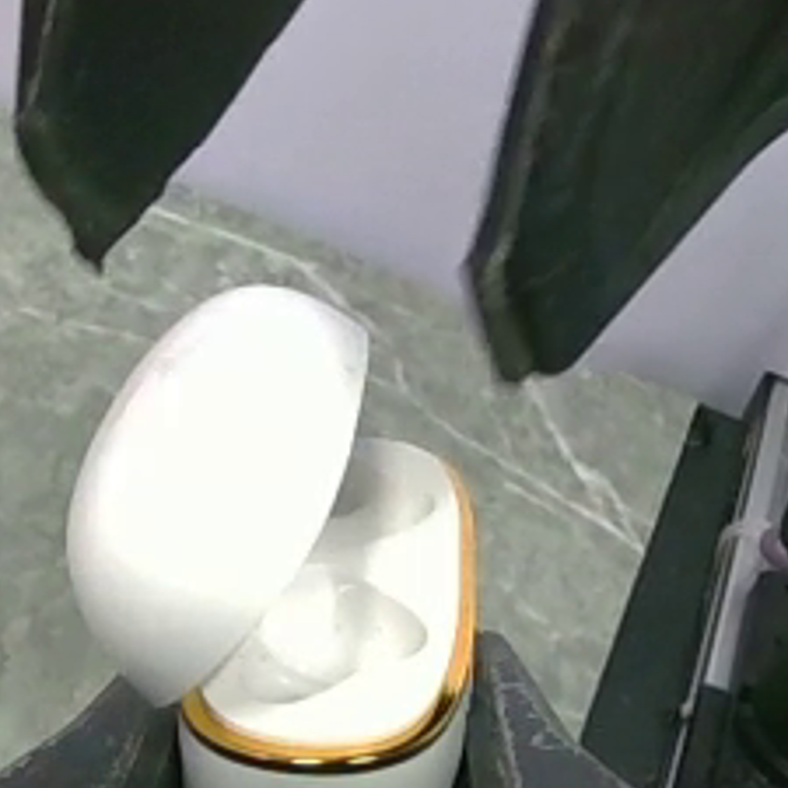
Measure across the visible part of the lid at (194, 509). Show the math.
Actual span ≈ 3.0 cm
Edge pixels: (118, 663), (301, 297)
Apparent span = √((301 - 118)² + (663 - 297)²) = 409 px
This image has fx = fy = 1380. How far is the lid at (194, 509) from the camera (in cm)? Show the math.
Distance = focal length · actual span / apparent span = 1380 · 3.0 / 409 = 10.1 cm
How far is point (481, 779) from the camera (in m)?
0.104
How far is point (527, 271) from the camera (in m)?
0.093
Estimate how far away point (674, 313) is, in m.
0.748
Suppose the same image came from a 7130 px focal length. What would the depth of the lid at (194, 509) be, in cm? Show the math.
Distance = focal length · actual span / apparent span = 7130 · 3.0 / 409 = 52.3 cm
